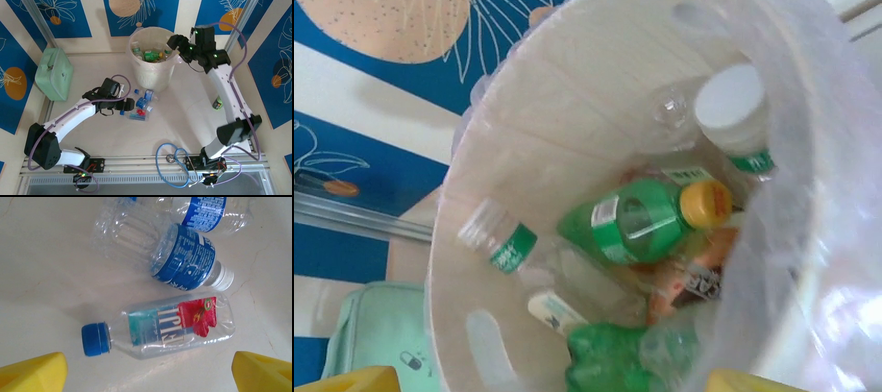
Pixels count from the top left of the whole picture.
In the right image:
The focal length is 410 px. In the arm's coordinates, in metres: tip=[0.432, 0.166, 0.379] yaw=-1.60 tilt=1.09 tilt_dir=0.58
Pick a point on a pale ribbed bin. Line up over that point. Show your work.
Pale ribbed bin: pixel (527, 147)
Going straight down, the gripper lands at: (693, 388)
Error right in the image ≈ -0.151 m
Error up in the image ≈ 0.185 m
Image right, in the arm's axes = (cos(yaw), sin(yaw)) = (cos(-1.60), sin(-1.60)) = (-0.029, -1.000)
Image up, in the arm's axes = (-sin(yaw), cos(yaw)) = (1.000, -0.029)
Move = error right × image right + error up × image up = -0.151 × (-0.029, -1.000) + 0.185 × (1.000, -0.029) = (0.189, 0.146) m
Goal = tip + move = (0.432, 0.166) + (0.189, 0.146) = (0.621, 0.312) m
Length of the move = √(0.189² + 0.146²) = 0.239 m
Already lined up (within 0.02 m)? 0.239 ≥ 0.02, so no
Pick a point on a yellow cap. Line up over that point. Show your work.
Yellow cap: pixel (706, 203)
Going straight down, the gripper lands at: (693, 388)
Error right in the image ≈ -0.029 m (as if seen from straight overhead; perspective puts the point's pixel right of the landing spot)
Error up in the image ≈ 0.105 m
Image right, in the arm's axes = (cos(yaw), sin(yaw)) = (cos(-1.60), sin(-1.60)) = (-0.029, -1.000)
Image up, in the arm's axes = (-sin(yaw), cos(yaw)) = (1.000, -0.029)
Move = error right × image right + error up × image up = -0.029 × (-0.029, -1.000) + 0.105 × (1.000, -0.029) = (0.106, 0.026) m
Goal = tip + move = (0.432, 0.166) + (0.106, 0.026) = (0.538, 0.192) m
Length of the move = √(0.106² + 0.026²) = 0.109 m
Already lined up (within 0.02 m)? 0.109 ≥ 0.02, so no
